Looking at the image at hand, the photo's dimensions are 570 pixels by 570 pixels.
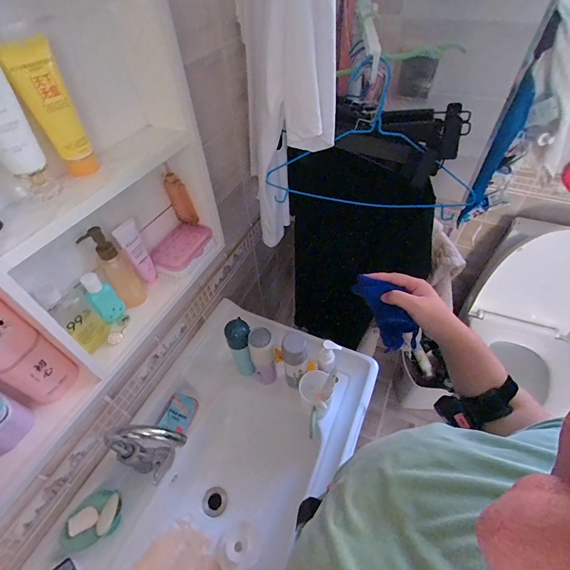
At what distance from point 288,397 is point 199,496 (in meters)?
0.33

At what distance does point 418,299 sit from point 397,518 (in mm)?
292

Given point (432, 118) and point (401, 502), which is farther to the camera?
point (432, 118)

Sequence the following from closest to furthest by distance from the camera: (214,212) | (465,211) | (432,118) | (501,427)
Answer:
1. (501,427)
2. (432,118)
3. (214,212)
4. (465,211)

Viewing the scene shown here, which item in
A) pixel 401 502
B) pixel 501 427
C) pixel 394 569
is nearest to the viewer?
pixel 394 569

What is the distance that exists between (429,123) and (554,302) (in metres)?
1.21

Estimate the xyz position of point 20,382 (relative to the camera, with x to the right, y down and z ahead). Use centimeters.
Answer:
(-34.1, 12.6, 40.7)

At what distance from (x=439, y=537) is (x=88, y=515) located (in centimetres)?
66.6

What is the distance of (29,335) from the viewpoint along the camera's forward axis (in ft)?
1.30

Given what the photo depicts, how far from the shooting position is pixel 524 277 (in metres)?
1.26

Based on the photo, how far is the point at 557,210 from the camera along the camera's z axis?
121.2 centimetres

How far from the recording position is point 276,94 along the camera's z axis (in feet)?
1.50

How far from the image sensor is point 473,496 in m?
0.25

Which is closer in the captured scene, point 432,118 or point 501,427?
point 501,427

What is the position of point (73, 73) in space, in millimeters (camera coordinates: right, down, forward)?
(-252, -252, 377)

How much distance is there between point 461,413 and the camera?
463mm

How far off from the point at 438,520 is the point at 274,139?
52.4 centimetres

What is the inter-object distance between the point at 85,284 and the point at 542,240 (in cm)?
141.3

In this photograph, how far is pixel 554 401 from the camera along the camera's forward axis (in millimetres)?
1325

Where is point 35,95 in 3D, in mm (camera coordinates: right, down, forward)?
(-275, -209, 348)

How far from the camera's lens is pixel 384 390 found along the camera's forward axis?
1.64m

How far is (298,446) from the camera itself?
76.8cm
